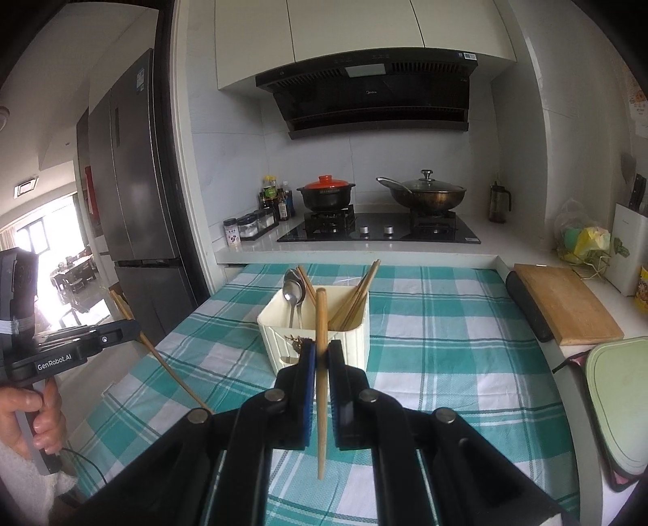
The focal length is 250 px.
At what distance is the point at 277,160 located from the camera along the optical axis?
128.8 cm

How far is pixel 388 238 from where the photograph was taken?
0.841 metres

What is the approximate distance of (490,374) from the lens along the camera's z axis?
0.338m

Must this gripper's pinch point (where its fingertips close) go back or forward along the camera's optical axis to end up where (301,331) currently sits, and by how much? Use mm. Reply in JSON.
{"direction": "forward", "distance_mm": 212}

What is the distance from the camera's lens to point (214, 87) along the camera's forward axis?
78.4 cm

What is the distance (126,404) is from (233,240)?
0.761 metres

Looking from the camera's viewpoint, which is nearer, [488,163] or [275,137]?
[488,163]

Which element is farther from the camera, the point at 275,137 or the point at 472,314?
the point at 275,137

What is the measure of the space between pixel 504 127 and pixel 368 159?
0.736 meters

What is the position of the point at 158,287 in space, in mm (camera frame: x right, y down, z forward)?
(-857, 40, 1126)

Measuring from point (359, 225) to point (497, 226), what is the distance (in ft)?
2.054

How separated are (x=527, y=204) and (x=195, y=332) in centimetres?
123.0

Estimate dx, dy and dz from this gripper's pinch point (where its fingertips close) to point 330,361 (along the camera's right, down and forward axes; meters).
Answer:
(0.003, -0.002, -0.028)

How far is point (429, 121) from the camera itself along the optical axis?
887 millimetres

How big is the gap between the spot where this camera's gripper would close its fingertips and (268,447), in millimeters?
71

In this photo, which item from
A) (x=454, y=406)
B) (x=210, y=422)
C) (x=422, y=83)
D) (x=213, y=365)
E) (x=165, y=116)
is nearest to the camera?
(x=210, y=422)

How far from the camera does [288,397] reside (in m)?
0.078

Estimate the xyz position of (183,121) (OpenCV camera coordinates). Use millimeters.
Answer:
(-506, -590, 685)

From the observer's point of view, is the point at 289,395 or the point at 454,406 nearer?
the point at 289,395

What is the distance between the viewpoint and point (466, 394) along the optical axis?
0.319 metres

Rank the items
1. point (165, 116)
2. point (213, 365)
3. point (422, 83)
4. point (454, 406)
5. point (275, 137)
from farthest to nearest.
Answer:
point (275, 137), point (422, 83), point (165, 116), point (213, 365), point (454, 406)

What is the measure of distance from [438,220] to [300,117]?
794 millimetres

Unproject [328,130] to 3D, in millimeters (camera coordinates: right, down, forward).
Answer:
(43, -729, 1054)

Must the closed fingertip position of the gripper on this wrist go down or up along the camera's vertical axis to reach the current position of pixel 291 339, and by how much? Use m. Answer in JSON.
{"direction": "down", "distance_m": 0.049}

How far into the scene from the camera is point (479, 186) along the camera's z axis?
1012mm

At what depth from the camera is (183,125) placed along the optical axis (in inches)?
27.09

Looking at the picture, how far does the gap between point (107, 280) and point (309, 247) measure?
238.2 centimetres
